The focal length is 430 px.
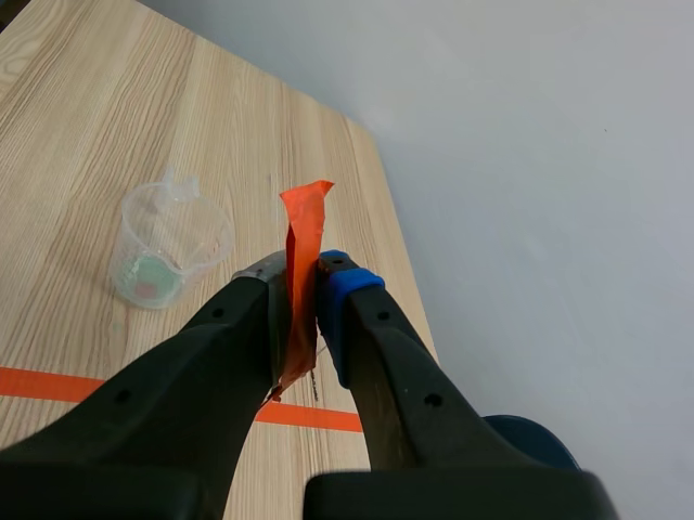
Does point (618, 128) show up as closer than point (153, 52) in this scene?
No

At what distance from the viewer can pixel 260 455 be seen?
1.214 ft

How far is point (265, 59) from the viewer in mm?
931

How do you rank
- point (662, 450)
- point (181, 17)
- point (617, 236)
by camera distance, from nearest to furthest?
point (617, 236), point (181, 17), point (662, 450)

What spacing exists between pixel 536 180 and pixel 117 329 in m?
0.792

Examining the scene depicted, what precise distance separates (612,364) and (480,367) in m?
0.308

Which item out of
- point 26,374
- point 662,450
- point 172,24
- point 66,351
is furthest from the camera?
point 662,450

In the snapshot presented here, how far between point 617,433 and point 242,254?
43.20 inches

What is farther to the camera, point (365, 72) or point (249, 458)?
point (365, 72)

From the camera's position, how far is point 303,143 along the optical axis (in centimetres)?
73.6

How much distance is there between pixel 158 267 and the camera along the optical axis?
1.108ft

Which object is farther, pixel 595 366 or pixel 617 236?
pixel 595 366

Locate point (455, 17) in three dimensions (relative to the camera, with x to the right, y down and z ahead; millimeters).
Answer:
(188, -440, 771)

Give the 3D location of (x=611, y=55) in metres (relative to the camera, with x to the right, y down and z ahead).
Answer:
(0.442, -0.346, 0.718)

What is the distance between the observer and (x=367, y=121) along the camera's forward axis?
92.4 centimetres

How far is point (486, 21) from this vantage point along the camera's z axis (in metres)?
0.758

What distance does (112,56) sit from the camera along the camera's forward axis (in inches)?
22.61

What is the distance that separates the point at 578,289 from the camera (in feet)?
3.068

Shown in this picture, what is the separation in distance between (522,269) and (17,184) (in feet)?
2.968

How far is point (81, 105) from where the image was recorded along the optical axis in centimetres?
49.0

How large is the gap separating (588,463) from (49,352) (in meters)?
1.319

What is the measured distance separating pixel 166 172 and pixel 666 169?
842 mm

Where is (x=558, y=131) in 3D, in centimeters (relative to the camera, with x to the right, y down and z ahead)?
(39.3, -24.0, 80.4)
